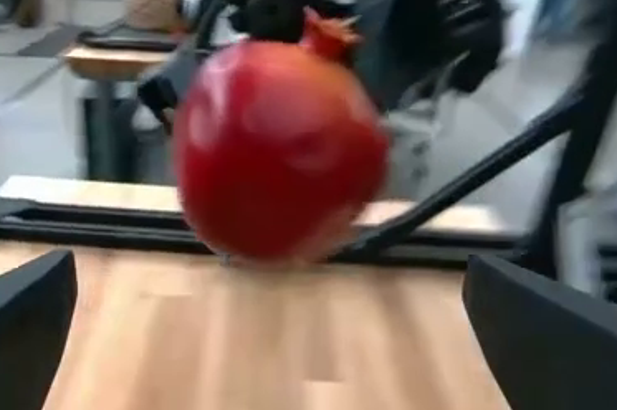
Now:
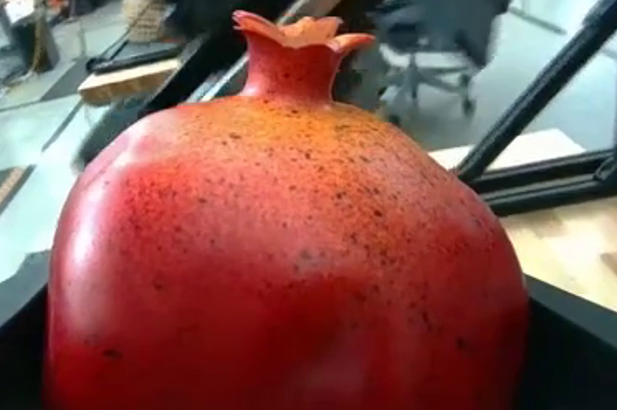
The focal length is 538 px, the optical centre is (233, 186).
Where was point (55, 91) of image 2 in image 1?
[32, 50]
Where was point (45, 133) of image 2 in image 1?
[11, 88]
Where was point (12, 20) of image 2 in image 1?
out of view
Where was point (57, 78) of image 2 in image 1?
[37, 37]
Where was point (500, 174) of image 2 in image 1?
[433, 233]
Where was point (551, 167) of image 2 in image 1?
[475, 238]
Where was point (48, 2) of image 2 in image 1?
out of view
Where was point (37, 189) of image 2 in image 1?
out of view
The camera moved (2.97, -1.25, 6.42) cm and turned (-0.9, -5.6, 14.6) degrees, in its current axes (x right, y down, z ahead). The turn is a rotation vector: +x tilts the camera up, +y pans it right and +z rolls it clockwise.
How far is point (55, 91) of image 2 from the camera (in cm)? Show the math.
Same point in image 1: (32, 50)
Lens distortion: small
Corrected for the turn = (32, 50) rotated by (0.9, 5.6, -14.6) degrees = (61, 93)
Disparity in x = 61 − 55 = 6 px, too small to triangulate
Depth ≈ 505.2 cm
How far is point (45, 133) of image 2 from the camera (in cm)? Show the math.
Same point in image 1: (11, 88)
Lens distortion: small
Corrected for the turn = (11, 88) rotated by (0.9, 5.6, -14.6) degrees = (52, 134)
Disparity in x = 52 − 45 = 7 px, too small to triangulate
Depth ≈ 404.3 cm
